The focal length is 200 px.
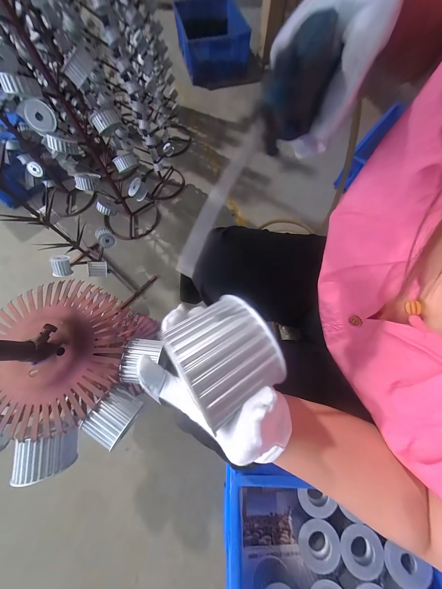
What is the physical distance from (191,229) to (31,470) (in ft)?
2.516

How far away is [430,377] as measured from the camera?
0.157 meters

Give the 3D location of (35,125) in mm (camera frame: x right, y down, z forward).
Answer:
(-464, -423, 494)

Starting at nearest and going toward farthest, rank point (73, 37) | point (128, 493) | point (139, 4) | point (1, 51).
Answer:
point (1, 51) < point (73, 37) < point (128, 493) < point (139, 4)

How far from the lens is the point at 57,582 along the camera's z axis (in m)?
0.477

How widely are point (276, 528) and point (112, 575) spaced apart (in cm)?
44.7

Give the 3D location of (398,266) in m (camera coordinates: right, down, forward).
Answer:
(0.166, -0.026, 0.183)

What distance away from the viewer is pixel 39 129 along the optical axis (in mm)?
497

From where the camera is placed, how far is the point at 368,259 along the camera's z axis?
19.4 cm

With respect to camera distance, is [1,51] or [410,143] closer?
[410,143]

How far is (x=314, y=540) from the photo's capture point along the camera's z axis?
38.3cm

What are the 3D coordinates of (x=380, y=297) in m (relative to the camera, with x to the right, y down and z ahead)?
(0.161, 0.003, 0.199)

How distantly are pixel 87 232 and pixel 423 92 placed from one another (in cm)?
96.7

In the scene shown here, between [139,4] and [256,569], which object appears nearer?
[256,569]

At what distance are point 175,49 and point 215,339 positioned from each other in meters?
1.948

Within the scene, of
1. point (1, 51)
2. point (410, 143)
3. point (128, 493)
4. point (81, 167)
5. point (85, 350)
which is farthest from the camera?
point (81, 167)

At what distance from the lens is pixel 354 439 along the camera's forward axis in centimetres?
19.6

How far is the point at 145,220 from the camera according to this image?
80.9 centimetres

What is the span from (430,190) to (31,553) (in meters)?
1.034

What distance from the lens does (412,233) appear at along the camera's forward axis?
0.170m

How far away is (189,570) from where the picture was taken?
52.0cm

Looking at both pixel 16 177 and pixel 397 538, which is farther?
pixel 16 177

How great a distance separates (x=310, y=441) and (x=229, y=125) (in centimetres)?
118.8
